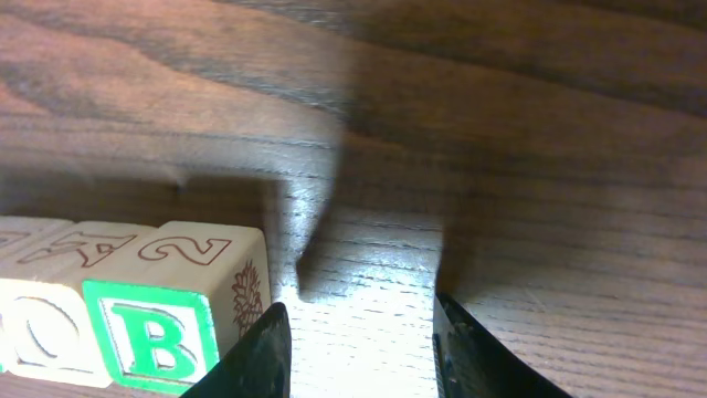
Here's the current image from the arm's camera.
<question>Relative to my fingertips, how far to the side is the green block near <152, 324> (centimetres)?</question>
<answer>Left by 4.2 cm</answer>
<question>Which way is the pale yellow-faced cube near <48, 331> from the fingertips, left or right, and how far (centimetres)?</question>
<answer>Left by 7.0 cm</answer>
